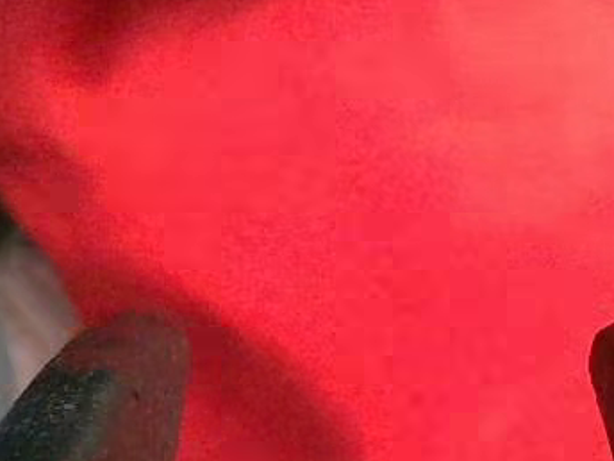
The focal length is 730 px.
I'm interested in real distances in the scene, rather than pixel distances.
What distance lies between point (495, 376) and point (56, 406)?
12.6 cm

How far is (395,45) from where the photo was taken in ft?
0.472

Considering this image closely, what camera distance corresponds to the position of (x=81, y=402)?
0.070 meters

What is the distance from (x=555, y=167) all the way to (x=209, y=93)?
0.080 m

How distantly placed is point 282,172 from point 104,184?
33 mm

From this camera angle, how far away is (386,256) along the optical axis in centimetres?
15.2

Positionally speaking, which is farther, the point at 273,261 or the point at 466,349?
the point at 466,349

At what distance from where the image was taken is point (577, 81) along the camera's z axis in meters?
0.164

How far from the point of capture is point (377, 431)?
0.552ft

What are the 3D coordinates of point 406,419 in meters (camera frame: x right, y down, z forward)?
(0.023, 0.045, 0.168)

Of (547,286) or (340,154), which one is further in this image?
(547,286)

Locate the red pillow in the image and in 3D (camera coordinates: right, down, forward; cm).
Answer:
(479, 227), at (3.8, 0.0, 15.8)

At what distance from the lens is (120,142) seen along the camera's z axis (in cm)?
13.0

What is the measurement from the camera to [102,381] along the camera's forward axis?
0.074 metres

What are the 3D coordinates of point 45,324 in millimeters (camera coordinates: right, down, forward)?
(-92, 33, 256)

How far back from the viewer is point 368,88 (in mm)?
143

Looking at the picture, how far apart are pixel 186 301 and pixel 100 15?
0.053m
